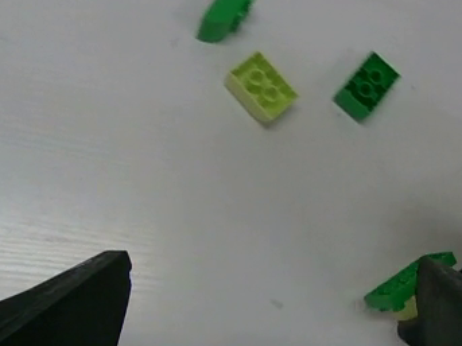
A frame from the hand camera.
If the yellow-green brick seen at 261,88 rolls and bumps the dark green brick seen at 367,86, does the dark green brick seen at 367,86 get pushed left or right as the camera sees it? right
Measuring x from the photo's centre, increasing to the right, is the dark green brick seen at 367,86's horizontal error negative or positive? positive
